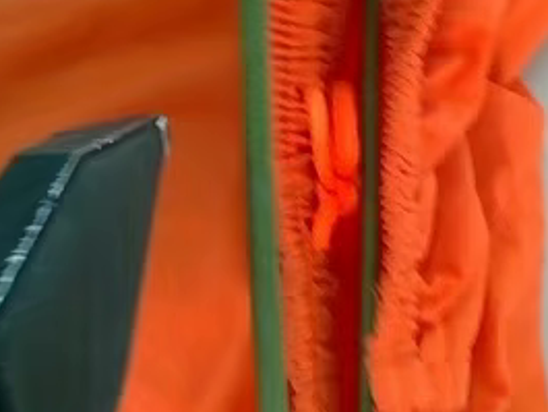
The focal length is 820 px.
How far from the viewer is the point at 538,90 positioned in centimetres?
26.0

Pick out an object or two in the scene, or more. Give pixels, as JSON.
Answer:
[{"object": "wire hanger", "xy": [251, 100]}]

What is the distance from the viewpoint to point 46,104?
250 millimetres

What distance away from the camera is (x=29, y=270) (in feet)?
0.219

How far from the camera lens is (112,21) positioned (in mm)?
249

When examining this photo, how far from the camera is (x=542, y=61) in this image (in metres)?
0.263
